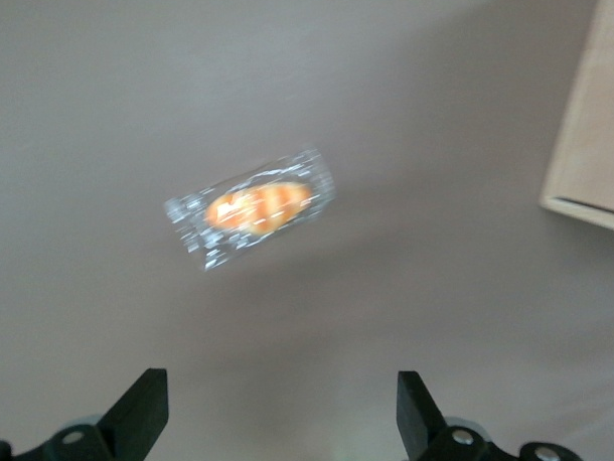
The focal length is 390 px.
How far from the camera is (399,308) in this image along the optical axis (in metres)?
0.56

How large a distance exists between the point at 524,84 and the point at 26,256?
2.247 ft

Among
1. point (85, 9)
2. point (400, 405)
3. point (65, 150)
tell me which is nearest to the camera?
point (400, 405)

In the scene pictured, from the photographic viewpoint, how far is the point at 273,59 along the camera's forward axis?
473mm

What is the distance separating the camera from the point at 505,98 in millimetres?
503

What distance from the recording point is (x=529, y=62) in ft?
1.62

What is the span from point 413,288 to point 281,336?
20.0cm

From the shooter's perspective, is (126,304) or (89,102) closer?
(89,102)

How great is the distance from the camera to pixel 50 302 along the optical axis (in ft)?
1.72

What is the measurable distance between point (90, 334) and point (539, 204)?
64.9cm

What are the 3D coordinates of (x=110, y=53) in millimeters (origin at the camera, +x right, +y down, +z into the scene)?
(-232, -208, 459)

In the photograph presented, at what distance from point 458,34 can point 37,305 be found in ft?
2.14

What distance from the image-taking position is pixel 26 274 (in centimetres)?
51.4

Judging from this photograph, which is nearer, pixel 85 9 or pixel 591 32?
pixel 85 9

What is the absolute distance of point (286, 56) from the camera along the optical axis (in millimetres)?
473

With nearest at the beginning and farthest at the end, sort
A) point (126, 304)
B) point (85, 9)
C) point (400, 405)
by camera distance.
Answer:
point (400, 405) → point (85, 9) → point (126, 304)

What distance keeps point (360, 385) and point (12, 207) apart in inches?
20.95

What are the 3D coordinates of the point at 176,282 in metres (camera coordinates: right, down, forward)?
(-0.177, 0.070, 0.529)

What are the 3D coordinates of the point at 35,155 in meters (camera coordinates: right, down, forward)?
(-0.334, -0.092, 0.480)

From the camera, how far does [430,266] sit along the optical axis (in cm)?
54.9

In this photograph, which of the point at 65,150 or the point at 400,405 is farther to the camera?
the point at 65,150

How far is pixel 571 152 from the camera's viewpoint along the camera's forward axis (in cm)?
48.9

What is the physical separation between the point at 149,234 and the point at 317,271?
22.9cm
